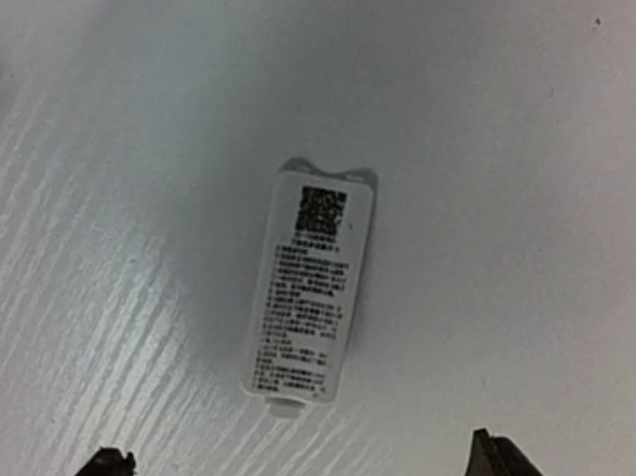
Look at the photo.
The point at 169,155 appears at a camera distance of 141 mm.
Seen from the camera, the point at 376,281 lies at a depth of 152 mm.
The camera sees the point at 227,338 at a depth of 151 mm.
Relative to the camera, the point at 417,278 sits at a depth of 152 mm.
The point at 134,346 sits 150 mm from the camera.
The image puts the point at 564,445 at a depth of 166 mm.
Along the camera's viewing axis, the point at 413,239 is 150 mm out.
